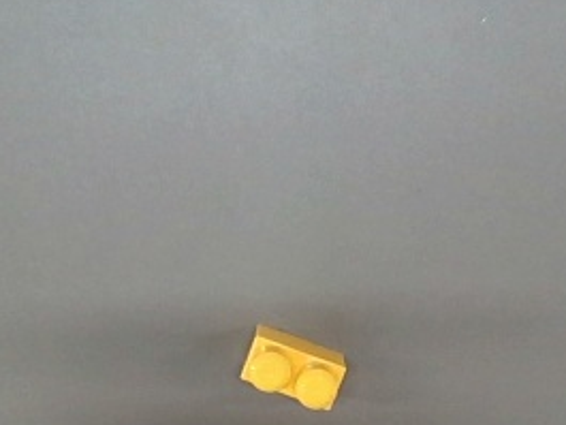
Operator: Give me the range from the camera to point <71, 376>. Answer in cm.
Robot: 56.2 cm
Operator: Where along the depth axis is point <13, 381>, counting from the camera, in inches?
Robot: 22.1 in
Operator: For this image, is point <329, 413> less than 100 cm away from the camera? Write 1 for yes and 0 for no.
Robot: 1
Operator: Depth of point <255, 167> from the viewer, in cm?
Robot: 55.3 cm
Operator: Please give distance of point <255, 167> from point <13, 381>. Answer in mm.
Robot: 222 mm
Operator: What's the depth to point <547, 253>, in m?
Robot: 0.562 m
